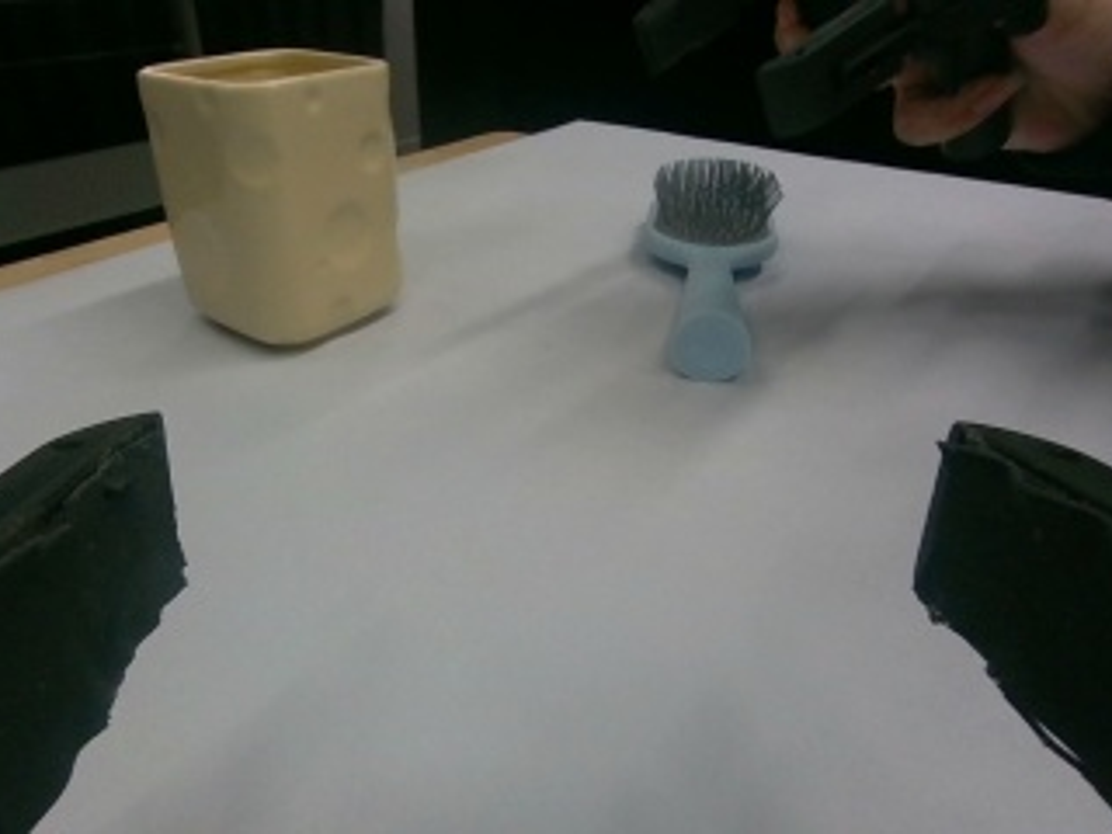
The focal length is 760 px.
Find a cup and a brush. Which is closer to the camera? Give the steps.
Cup: pixel (269, 119), depth ≈ 28.0 cm
Brush: pixel (707, 231), depth ≈ 39.2 cm
Compare the depths: 28.0 < 39.2
Closer to the camera: cup
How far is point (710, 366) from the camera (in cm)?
30.5
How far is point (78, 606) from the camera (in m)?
0.070
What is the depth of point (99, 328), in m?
0.358
